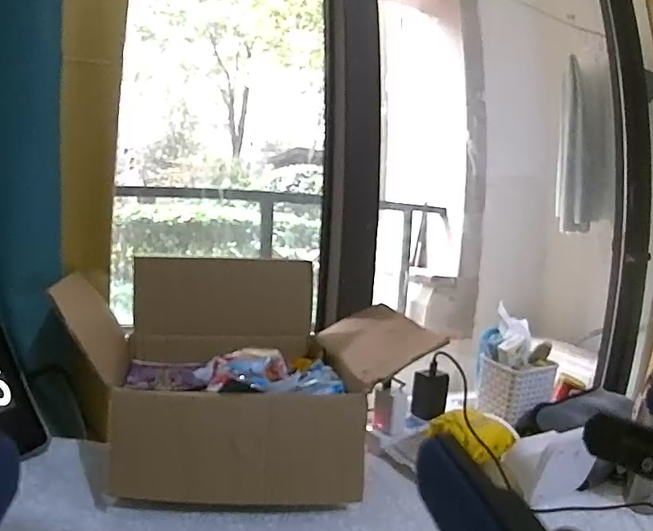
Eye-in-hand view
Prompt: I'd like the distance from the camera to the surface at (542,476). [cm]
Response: 47.3 cm

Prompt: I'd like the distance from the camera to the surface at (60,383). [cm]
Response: 55.0 cm

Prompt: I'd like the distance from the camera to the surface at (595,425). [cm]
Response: 17.8 cm

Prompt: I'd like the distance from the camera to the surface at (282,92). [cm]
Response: 80.1 cm

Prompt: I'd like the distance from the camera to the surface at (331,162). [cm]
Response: 75.6 cm

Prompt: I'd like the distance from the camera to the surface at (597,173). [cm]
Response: 167.2 cm

